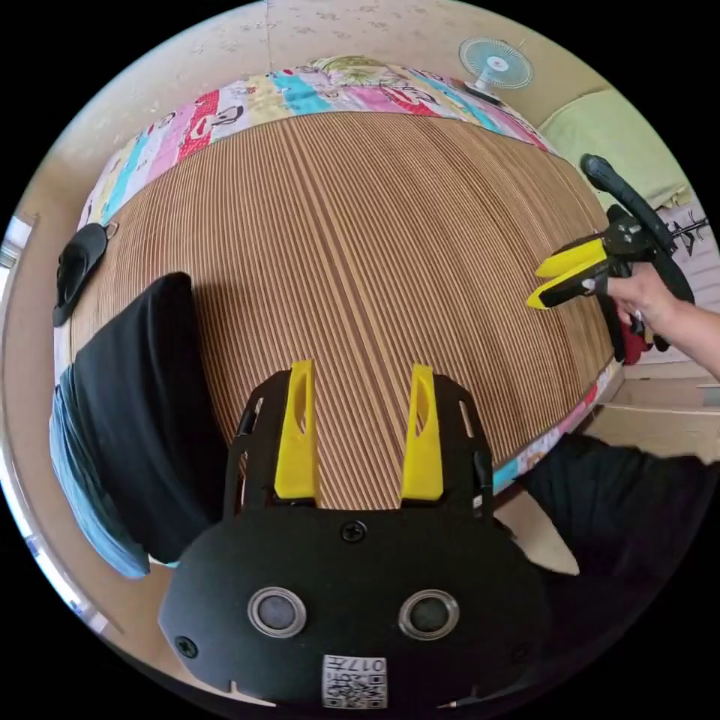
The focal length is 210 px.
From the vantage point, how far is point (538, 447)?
0.24 meters

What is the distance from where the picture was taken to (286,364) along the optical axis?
0.22 metres

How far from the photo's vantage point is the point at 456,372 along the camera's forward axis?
0.23m
